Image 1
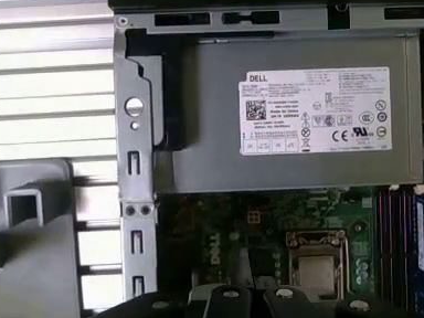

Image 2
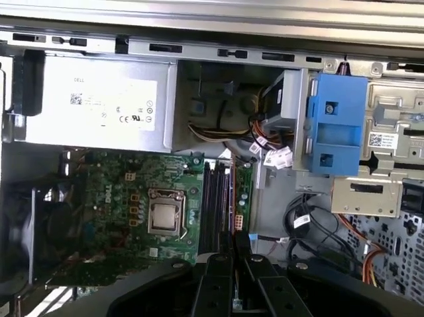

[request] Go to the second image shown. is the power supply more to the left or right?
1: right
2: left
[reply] 2
